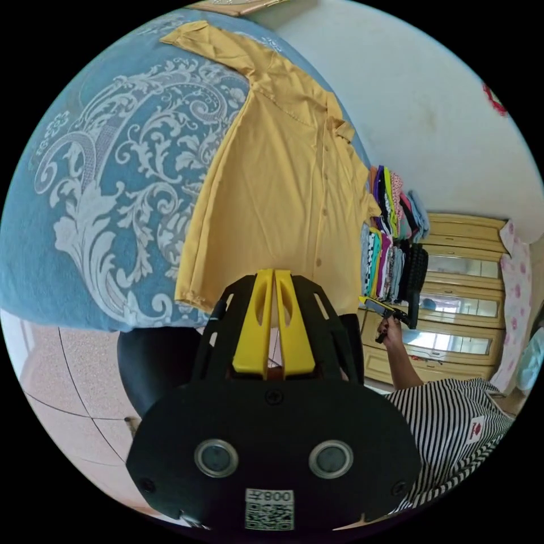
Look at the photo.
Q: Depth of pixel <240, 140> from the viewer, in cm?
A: Its depth is about 18.6 cm.
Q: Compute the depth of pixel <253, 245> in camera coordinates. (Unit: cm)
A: Depth: 23.0 cm.
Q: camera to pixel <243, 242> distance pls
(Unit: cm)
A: Somewhere near 21.8 cm.
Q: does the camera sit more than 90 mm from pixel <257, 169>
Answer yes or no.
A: yes
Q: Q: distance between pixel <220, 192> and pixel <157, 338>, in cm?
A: Best guess: 19.1 cm.
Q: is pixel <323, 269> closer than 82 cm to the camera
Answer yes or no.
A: yes
